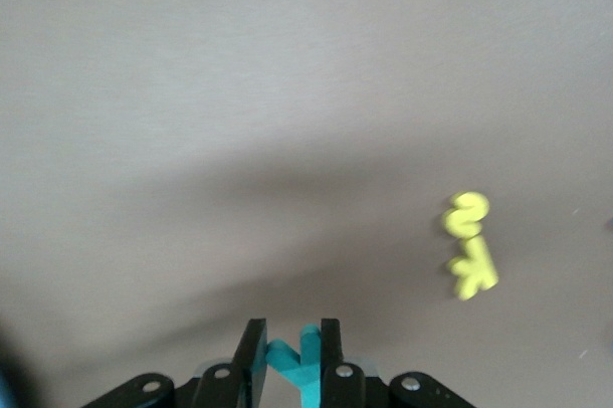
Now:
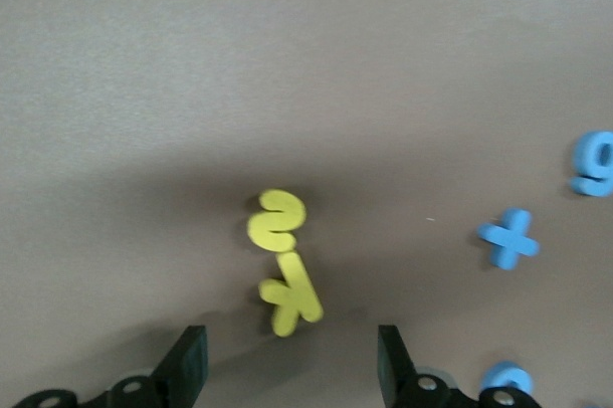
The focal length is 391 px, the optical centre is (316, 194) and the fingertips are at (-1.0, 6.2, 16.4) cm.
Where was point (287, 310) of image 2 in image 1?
[472, 280]
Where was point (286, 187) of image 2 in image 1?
[472, 189]
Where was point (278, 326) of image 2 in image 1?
[465, 291]
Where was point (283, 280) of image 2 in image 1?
[469, 258]
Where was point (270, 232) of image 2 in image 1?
[462, 224]
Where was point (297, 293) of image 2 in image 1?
[479, 267]
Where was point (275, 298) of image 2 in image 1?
[462, 272]
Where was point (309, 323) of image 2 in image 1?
[485, 289]
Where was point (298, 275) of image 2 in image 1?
[481, 254]
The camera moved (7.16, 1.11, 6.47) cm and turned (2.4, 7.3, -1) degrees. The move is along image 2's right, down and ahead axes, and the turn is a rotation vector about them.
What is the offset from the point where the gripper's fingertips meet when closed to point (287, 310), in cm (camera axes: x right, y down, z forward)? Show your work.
Same point in image 1: (472, 280)
Lens distortion: small
With the camera's turn undone = (472, 280) rotated by (-2.4, -7.3, 1) degrees = (416, 296)
Disparity in x = 416 − 287 = 129 px
Pixels from centre = 416 − 316 = 100 px
Depth = (focal length × move right − pixels from centre × move ahead) / disparity = (391 × 7.16 − 100 × 6.47) / 129 = (2799.56 − 647) / 129 = 2152.56 / 129 = 16.7 cm
Right of the camera = (x − centre x) × depth / focal length = (287 − 316) × 16.7 / 391 = -1.2 cm
Down from the camera = (y − centre y) × depth / focal length = (310 − 194) × 16.7 / 391 = 5.0 cm
Offset = (right, down, depth) − fingertips = (-1.2, 5.0, 16.7) − (-1.0, 6.2, 16.4) = (-0.2, -1.2, 0.3) cm
Between the fingers? maybe
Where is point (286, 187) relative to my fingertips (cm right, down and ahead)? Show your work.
Same point in image 1: (472, 189)
Lens distortion: small
With the camera's turn undone = (472, 189) rotated by (-2.4, -7.3, 1) degrees = (417, 207)
Disparity in x = 417 − 286 = 131 px
Pixels from centre = 417 − 316 = 101 px
Depth = (focal length × move right − pixels from centre × move ahead) / disparity = (391 × 7.16 − 101 × 6.47) / 131 = (2799.56 − 653.47) / 131 = 2146.09 / 131 = 16.4 cm
Right of the camera = (x − centre x) × depth / focal length = (286 − 316) × 16.4 / 391 = -1.3 cm
Down from the camera = (y − centre y) × depth / focal length = (187 − 194) × 16.4 / 391 = -0.3 cm
Offset = (right, down, depth) − fingertips = (-1.3, -0.3, 16.4) − (-1.0, 6.2, 16.4) = (-0.3, -6.5, 0.0) cm
Between the fingers? no
